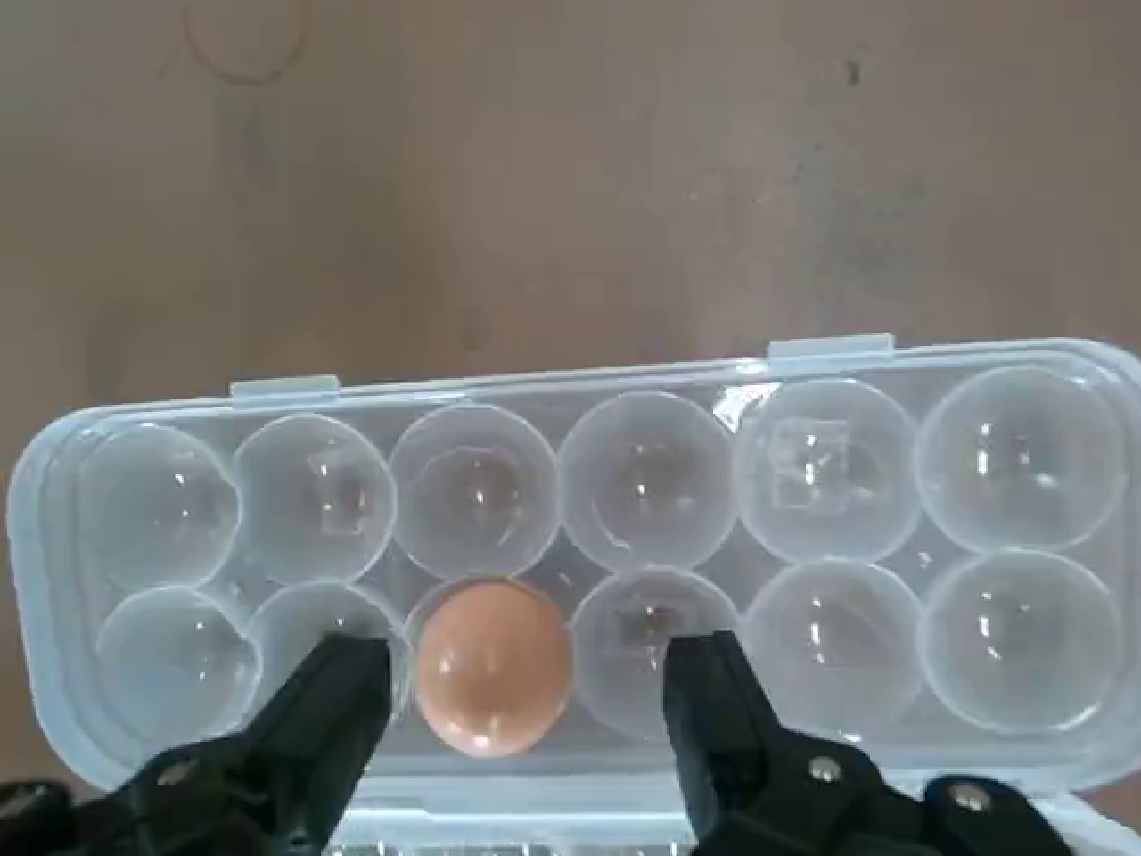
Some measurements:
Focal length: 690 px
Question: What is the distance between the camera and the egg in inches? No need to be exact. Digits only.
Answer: 7

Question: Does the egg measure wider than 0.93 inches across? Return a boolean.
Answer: True

